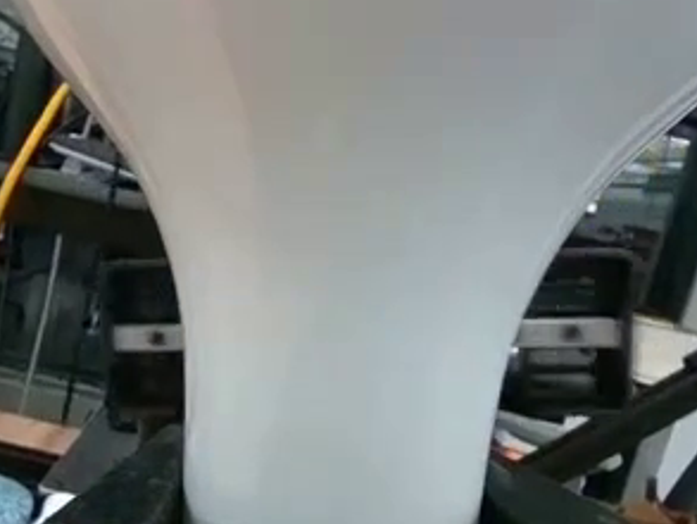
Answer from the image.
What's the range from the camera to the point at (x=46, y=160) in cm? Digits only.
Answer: 87.3
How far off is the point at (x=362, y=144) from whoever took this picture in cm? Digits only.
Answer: 7.1
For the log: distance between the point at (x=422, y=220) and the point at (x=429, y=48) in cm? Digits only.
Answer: 1.5
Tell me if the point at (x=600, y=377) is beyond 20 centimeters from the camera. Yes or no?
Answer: Yes
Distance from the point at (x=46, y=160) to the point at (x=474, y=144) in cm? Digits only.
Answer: 88.6
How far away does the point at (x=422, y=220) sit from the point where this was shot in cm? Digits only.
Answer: 7.5
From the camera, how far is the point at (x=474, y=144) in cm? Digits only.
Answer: 7.3
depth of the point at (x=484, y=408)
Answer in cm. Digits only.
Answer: 8.3
